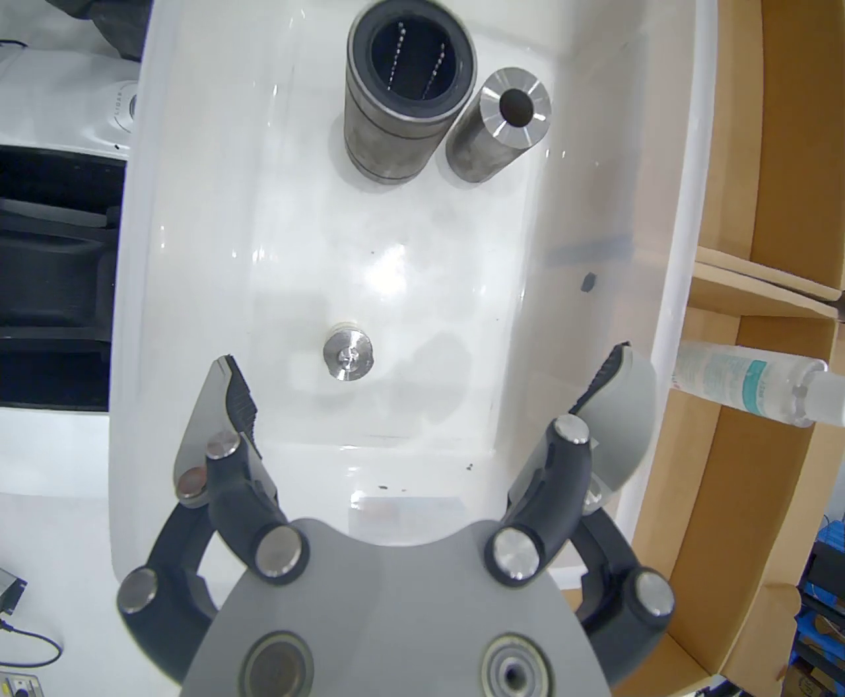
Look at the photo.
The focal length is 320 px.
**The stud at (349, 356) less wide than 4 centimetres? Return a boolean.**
true

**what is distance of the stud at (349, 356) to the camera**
150 millimetres

